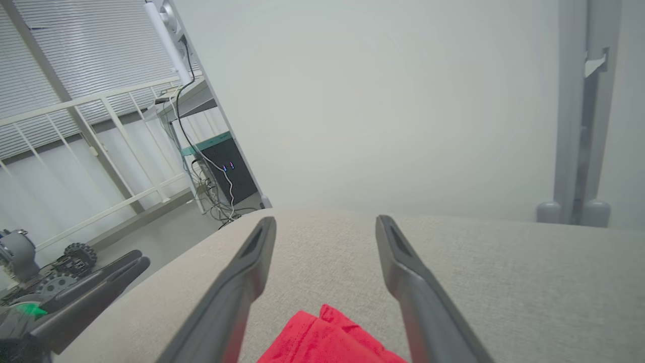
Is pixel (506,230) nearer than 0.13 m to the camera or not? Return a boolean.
False
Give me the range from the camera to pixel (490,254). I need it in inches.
10 in.
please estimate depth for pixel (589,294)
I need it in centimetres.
17 cm.
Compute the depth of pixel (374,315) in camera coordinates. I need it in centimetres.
22 cm.
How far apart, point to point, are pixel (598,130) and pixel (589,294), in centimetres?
31 cm.
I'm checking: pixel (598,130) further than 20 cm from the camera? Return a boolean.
True
